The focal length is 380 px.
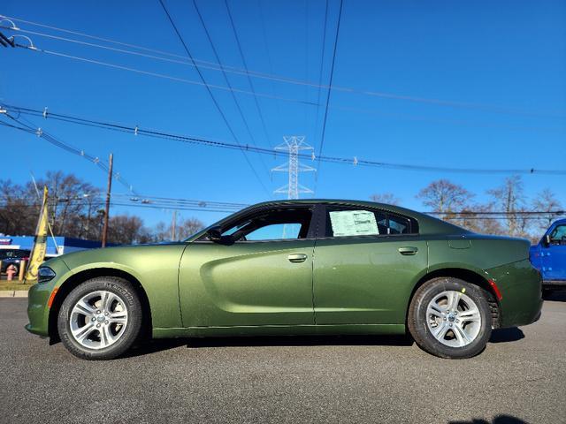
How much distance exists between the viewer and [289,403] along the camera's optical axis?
250 centimetres

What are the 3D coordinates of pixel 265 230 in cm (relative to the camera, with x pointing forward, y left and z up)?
(416, 19, -20)

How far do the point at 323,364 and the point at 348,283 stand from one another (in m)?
0.73

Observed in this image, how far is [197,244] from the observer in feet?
12.1

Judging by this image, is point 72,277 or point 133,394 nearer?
point 133,394

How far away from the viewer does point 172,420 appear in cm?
226

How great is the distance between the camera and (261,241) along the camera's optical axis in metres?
3.71

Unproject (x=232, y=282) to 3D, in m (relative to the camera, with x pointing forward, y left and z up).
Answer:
(3.50, 0.46, -0.64)

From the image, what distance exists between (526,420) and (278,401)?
1.49 m

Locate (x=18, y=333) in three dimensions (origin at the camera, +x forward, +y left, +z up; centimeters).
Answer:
(459, 317, -146)

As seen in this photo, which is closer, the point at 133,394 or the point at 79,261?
the point at 133,394

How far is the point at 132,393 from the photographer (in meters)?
2.65

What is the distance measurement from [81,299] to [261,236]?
5.75ft

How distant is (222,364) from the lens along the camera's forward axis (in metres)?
3.29

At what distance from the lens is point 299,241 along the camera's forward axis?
145 inches

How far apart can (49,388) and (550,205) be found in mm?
44265

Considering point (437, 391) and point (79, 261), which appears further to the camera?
point (79, 261)

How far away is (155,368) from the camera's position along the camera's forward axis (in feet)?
10.4

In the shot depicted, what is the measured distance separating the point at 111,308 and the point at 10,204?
7114 cm

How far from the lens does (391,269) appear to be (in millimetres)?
3543

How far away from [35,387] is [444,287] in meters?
3.42
